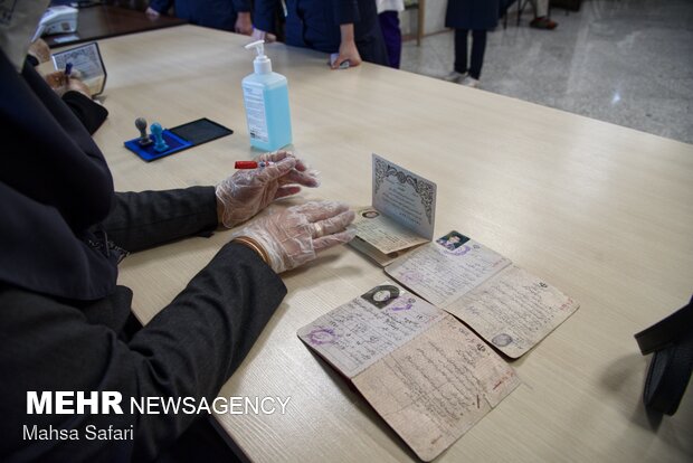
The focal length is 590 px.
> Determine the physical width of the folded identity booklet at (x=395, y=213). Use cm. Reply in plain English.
Just about 9.3 centimetres.
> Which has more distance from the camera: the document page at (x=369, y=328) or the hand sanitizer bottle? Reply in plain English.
The hand sanitizer bottle is the more distant one.
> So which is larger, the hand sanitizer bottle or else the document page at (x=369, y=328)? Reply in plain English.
The hand sanitizer bottle is physically larger.
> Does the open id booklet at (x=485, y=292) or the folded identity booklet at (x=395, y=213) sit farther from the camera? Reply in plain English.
the folded identity booklet
